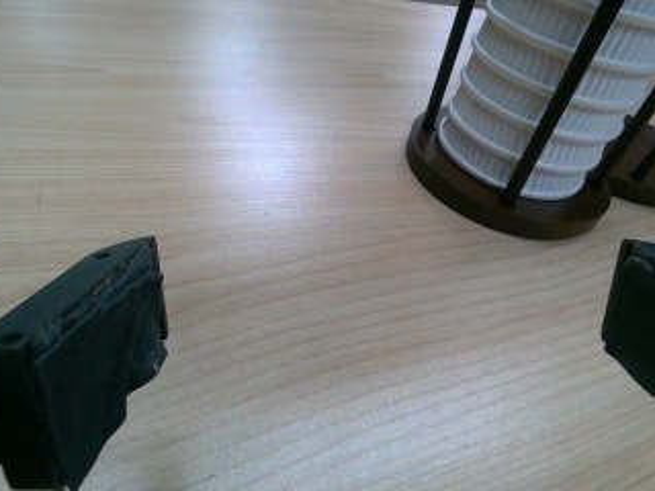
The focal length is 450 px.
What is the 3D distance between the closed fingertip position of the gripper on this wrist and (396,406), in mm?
45

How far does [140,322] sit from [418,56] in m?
0.339

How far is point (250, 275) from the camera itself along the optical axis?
15.8 centimetres

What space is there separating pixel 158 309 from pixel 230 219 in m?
0.096

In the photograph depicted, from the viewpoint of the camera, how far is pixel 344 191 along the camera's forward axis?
0.205m

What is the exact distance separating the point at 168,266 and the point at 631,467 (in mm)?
159

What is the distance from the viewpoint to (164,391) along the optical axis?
12.2 cm

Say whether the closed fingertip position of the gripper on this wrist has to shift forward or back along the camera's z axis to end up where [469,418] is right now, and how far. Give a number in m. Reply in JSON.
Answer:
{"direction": "forward", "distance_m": 0.019}

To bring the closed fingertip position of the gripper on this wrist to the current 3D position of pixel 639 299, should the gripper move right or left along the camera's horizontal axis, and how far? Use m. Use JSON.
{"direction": "right", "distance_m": 0.043}

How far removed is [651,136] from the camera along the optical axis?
0.290 metres

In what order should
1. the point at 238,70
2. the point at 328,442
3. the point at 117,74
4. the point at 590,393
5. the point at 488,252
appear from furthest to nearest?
the point at 238,70, the point at 117,74, the point at 488,252, the point at 590,393, the point at 328,442

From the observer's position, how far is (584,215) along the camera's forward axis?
8.12 inches

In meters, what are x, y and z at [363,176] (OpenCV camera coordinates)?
(0.018, -0.033, 0.216)

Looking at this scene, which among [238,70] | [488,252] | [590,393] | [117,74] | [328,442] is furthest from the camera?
[238,70]

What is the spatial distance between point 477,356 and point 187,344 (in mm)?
95

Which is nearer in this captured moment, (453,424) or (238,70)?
(453,424)

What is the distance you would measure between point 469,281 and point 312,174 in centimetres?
8.6

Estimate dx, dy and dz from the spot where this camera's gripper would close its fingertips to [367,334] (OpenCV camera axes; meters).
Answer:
(0.001, 0.022, 0.035)

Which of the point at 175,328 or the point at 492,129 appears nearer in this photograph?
the point at 175,328

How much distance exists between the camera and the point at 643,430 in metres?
0.139

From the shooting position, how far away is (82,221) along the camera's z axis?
16.2cm

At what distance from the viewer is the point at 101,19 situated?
11.53 inches

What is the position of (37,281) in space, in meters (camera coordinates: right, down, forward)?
(-0.091, 0.011, 0.141)

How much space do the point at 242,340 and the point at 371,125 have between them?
0.528ft

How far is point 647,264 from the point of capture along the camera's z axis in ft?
0.246

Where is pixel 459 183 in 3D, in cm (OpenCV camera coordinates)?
(6.2, -2.9, 20.7)
